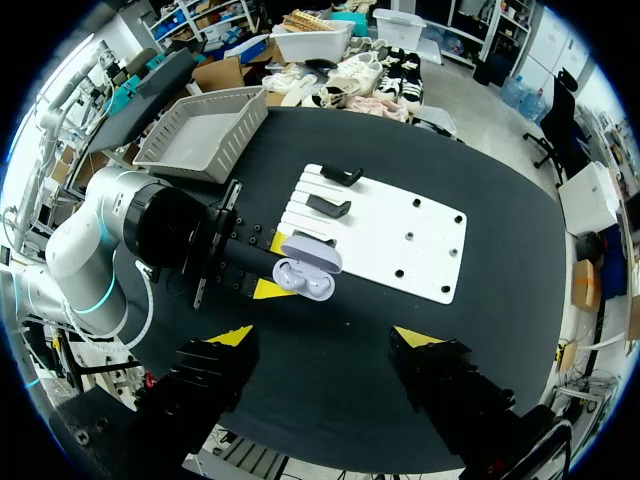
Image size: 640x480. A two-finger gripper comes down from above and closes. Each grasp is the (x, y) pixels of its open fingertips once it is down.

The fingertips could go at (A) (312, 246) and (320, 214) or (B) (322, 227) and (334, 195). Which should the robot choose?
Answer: B

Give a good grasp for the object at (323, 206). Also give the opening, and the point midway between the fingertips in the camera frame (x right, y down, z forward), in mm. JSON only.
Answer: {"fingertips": [[324, 222], [333, 199]], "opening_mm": 42, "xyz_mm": [7, -62, 321]}

